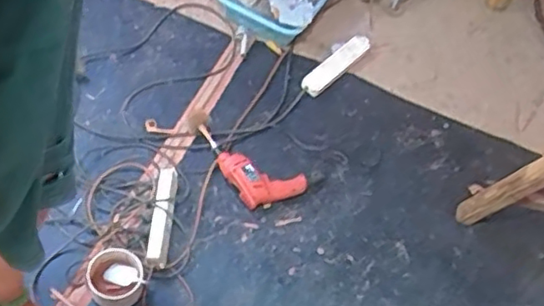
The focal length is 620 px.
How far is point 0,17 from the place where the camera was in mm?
269

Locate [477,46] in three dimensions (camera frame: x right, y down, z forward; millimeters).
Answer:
(593, -306, 1962)

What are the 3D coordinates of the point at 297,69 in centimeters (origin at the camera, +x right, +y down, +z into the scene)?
(6.6, -23.3, 181.0)

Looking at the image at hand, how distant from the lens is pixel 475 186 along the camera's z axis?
1.599 meters

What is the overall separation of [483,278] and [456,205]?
0.618 feet

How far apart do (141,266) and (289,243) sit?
1.183ft

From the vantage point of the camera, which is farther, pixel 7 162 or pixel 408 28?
pixel 408 28

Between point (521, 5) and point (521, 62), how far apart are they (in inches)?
8.77

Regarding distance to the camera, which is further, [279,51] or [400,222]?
[279,51]

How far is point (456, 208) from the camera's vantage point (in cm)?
156.2

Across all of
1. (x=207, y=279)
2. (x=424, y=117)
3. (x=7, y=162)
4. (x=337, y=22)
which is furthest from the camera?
(x=337, y=22)

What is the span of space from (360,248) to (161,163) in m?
0.529

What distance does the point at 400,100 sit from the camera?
178.3 centimetres

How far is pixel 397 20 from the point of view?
1944 millimetres

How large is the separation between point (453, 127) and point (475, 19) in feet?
1.494

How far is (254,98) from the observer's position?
1740mm

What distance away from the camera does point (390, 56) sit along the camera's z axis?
6.166 feet

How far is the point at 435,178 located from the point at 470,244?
19.5 cm

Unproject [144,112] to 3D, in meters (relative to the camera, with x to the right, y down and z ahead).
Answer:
(-0.345, -0.110, 1.656)

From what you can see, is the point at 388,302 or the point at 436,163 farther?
the point at 436,163

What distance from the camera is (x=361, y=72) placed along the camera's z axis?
6.051 ft

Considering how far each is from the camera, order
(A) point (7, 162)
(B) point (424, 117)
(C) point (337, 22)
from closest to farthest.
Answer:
(A) point (7, 162) < (B) point (424, 117) < (C) point (337, 22)

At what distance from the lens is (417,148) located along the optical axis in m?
1.691
